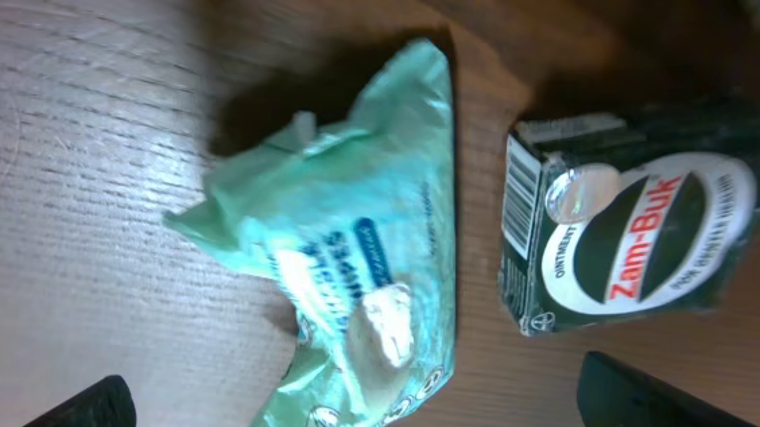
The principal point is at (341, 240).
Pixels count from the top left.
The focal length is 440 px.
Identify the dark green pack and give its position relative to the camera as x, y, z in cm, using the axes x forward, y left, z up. (12.3, -8.3, -0.6)
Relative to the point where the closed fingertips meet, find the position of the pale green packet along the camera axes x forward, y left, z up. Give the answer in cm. (-0.1, 0.3, 4.0)
